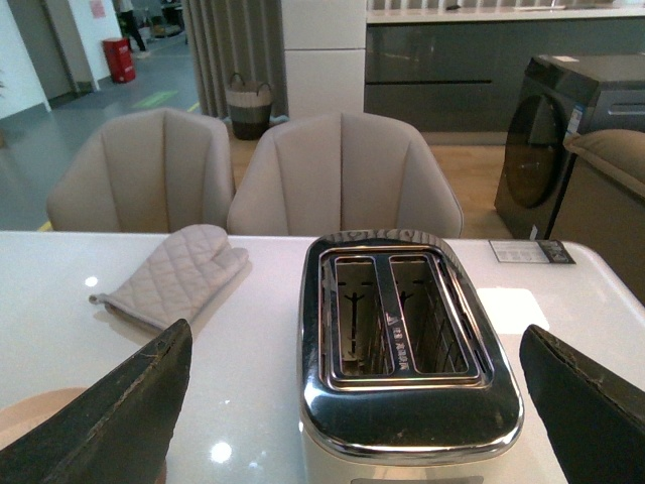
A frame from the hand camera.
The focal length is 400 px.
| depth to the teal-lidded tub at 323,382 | not found |
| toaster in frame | yes |
